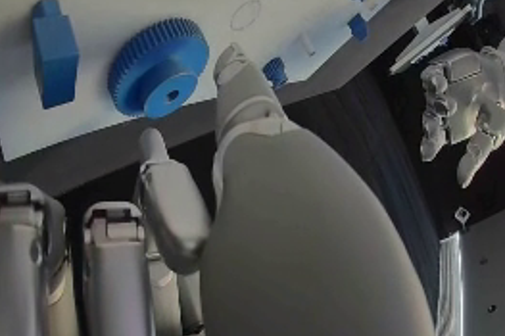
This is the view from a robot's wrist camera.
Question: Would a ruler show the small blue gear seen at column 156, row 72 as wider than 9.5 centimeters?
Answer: No.

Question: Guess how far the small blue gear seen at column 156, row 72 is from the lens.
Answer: About 12.3 centimeters.

